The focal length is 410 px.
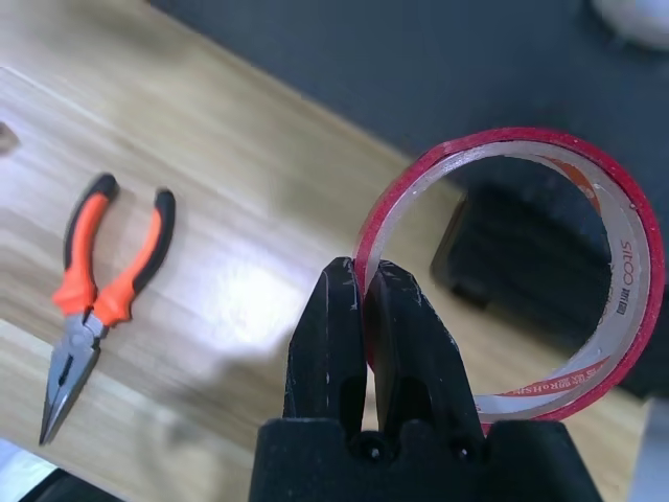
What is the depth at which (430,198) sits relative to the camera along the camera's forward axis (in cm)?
32.3

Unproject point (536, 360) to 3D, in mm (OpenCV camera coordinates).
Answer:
(157, 82, 305)

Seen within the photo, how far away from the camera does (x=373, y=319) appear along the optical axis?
11.6 cm

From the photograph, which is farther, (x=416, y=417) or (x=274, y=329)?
(x=274, y=329)

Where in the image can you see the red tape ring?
(544, 283)

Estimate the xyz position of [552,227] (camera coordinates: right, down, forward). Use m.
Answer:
(0.163, -0.016, 0.294)

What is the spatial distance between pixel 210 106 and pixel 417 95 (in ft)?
0.509

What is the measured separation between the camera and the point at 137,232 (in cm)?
27.8

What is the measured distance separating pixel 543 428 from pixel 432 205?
0.266m

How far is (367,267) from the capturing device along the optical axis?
4.86 inches

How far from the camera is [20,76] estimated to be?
0.295m

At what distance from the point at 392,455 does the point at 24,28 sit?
391 millimetres

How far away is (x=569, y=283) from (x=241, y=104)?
27.3cm

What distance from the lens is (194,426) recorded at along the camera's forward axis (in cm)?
25.3

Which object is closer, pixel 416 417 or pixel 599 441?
pixel 416 417

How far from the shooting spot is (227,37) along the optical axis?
11.83 inches

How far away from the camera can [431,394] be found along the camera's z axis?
7.8 centimetres

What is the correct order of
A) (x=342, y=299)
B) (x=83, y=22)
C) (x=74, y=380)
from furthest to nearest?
(x=83, y=22), (x=74, y=380), (x=342, y=299)
